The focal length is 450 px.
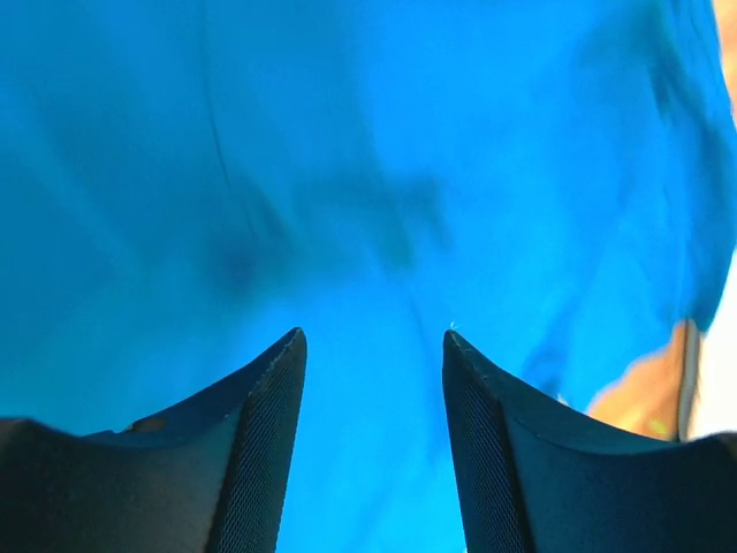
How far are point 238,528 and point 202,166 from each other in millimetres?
102

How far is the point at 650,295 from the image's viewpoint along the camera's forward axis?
31.8cm

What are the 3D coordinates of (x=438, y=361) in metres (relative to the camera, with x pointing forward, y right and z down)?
(0.231, 0.032, 0.042)

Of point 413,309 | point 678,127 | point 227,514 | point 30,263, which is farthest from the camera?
point 678,127

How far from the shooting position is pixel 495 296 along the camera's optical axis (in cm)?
23.5

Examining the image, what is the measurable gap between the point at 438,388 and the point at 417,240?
0.091 metres

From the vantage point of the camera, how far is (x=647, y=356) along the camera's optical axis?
35.9 centimetres

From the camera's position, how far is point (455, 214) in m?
0.197

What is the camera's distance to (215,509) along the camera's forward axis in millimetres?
66

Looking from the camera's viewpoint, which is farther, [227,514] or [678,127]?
[678,127]

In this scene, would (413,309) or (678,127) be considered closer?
(413,309)

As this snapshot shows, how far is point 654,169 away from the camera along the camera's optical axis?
26.0cm

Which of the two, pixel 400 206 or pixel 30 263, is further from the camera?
pixel 400 206

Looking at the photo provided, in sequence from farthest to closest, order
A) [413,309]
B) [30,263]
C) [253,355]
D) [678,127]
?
1. [678,127]
2. [413,309]
3. [253,355]
4. [30,263]

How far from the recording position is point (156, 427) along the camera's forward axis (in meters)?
0.069

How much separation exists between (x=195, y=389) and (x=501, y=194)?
0.154m

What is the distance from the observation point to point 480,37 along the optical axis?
0.550ft

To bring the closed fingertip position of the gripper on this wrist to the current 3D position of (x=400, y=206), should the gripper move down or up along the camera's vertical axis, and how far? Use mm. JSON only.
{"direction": "up", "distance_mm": 50}

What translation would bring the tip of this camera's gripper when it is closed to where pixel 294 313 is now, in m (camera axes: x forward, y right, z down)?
(0.025, -0.031, -0.007)

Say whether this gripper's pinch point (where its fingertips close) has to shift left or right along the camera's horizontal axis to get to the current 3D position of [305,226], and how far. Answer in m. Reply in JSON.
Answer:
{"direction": "left", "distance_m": 0.024}

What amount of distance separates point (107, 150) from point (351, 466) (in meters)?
0.179

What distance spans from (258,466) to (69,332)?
0.087 m

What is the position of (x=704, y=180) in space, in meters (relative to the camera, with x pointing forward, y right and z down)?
(0.288, 0.213, -0.065)

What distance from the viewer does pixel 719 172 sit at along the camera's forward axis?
0.287 m

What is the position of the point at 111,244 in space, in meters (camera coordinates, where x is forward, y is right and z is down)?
(0.132, -0.079, -0.010)

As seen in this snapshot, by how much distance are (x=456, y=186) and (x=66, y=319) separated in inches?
5.88

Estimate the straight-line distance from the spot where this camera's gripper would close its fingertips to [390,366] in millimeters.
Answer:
70
